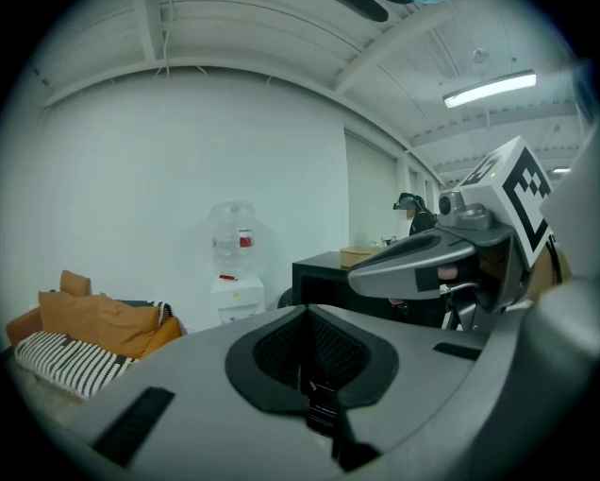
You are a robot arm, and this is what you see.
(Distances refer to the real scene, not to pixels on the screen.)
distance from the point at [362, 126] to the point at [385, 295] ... 2.270 m
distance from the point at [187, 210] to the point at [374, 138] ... 2.430 m
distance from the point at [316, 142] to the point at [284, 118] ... 0.376 m
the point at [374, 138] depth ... 1.687 m
